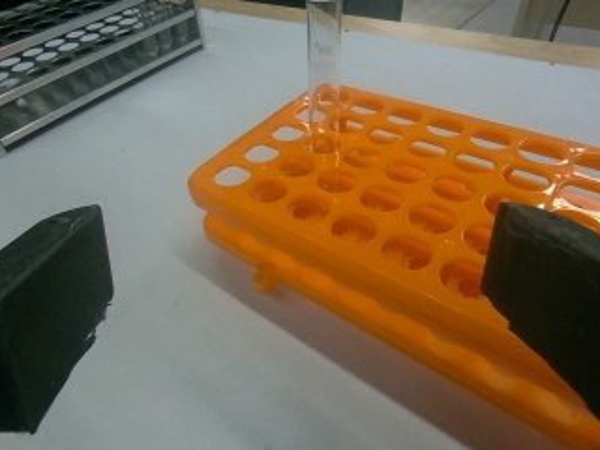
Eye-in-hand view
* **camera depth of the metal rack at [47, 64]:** 32 cm
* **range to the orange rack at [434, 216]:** 17 cm
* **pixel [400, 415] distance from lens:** 16 cm
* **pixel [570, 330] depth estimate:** 7 cm
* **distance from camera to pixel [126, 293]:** 21 cm
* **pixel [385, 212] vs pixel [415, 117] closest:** pixel [385, 212]
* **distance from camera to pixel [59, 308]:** 7 cm
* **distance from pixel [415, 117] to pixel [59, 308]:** 21 cm
